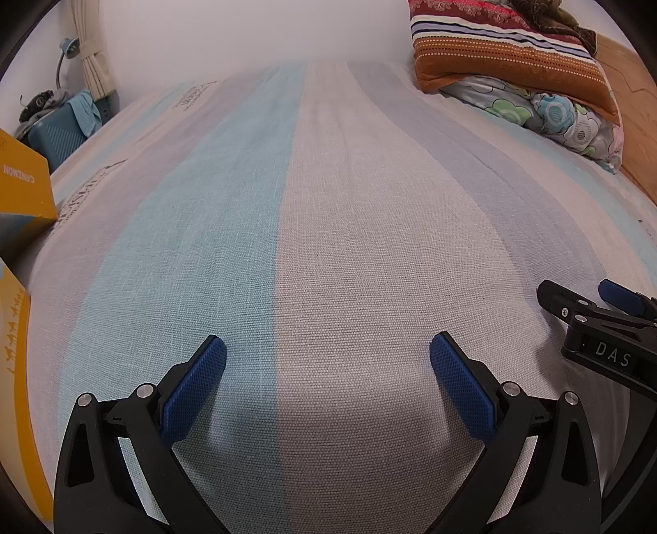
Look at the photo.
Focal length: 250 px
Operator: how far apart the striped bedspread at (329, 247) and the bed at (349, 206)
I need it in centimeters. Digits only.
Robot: 4.3
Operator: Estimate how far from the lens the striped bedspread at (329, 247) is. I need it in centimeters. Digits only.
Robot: 14.3
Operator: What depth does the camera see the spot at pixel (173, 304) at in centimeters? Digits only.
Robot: 11.8
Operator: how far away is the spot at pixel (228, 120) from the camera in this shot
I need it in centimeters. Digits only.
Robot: 37.3
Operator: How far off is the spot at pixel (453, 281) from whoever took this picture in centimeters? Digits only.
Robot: 12.5
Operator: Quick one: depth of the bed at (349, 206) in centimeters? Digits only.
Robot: 16.9
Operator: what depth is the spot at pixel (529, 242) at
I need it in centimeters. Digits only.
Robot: 14.5
